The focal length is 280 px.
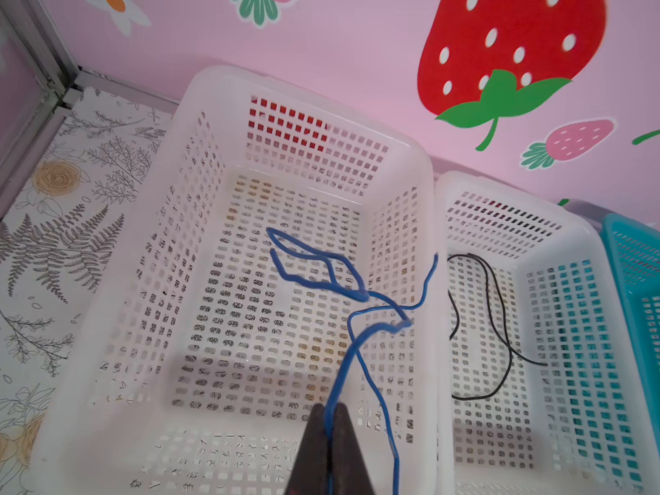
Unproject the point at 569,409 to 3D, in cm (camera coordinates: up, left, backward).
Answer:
(-19.0, -30.0, -33.8)

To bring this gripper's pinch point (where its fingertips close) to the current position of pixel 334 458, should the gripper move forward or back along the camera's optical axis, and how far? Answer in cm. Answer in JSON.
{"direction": "back", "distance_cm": 2.5}

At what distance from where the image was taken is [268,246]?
0.338 meters

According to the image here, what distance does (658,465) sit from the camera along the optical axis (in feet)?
0.882

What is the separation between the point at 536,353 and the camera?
0.384 meters

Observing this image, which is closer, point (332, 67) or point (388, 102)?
point (332, 67)

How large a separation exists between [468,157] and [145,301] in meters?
0.400

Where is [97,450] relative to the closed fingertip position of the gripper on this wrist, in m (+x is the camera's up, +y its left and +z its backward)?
(-0.072, 0.154, -0.086)

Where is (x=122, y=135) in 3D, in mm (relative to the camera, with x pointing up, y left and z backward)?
(125, 247, -337)

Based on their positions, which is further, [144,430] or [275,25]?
[275,25]

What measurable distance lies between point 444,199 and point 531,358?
0.867 feet

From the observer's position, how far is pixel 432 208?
0.297 m

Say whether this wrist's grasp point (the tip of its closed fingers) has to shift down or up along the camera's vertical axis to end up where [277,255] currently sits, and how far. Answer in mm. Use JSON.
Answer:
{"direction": "up", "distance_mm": 44}

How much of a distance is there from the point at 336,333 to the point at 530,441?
0.287 m

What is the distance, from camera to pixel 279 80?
302 mm

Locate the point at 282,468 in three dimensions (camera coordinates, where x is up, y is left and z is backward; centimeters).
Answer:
(-19.5, 4.4, -25.5)

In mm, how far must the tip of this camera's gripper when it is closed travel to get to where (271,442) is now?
227

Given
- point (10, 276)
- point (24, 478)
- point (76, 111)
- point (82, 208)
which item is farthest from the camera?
point (76, 111)

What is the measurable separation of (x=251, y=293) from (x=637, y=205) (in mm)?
582

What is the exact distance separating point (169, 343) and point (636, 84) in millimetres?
516

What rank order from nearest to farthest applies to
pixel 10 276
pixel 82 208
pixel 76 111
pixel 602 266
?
1. pixel 10 276
2. pixel 82 208
3. pixel 76 111
4. pixel 602 266

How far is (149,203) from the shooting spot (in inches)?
8.79

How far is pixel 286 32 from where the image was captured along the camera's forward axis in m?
0.281

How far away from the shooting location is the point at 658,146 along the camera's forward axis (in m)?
0.335

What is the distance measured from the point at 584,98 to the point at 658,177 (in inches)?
7.96

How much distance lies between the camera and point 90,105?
1.101 feet

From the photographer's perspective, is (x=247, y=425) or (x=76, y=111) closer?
(x=247, y=425)
